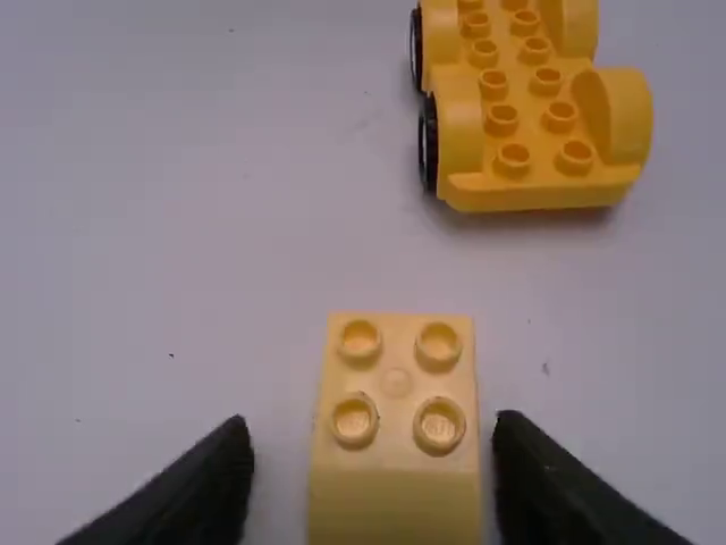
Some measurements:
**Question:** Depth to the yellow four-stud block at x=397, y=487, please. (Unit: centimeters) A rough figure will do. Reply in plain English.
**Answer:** Roughly 8 cm from the viewpoint.

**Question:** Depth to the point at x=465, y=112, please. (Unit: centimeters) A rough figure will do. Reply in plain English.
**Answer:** Roughly 11 cm from the viewpoint.

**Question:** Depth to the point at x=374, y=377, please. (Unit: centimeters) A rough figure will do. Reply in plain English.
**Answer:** Roughly 9 cm from the viewpoint.

